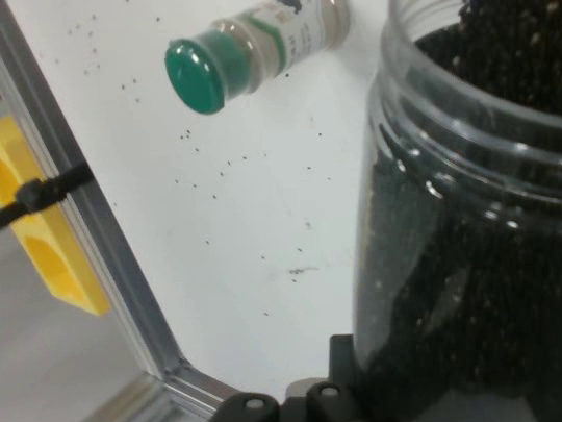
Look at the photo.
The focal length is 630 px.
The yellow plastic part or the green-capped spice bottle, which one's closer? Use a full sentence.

Of the green-capped spice bottle and the yellow plastic part, nearest the camera position is the green-capped spice bottle.

